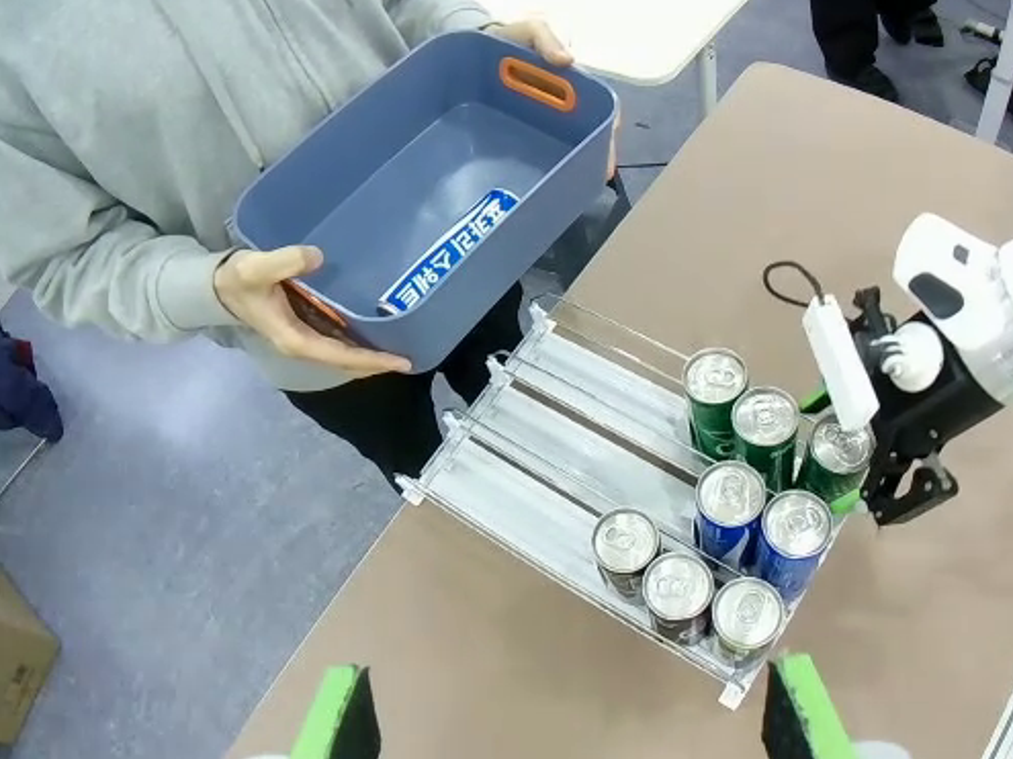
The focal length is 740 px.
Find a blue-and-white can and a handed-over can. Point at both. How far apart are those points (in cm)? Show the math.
Blue-and-white can: pixel (729, 489), depth ≈ 53.0 cm
Handed-over can: pixel (795, 526), depth ≈ 50.9 cm
Offset in the image plane ≈ 5.1 cm
Depth offset = 53.0 - 50.9 = 2.1 cm
Total distance = √(offset in the image plane² + depth offset²) = √(5.1² + 2.1²) = 5.5 cm
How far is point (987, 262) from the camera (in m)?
0.361
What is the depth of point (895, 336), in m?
0.385
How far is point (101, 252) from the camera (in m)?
0.524
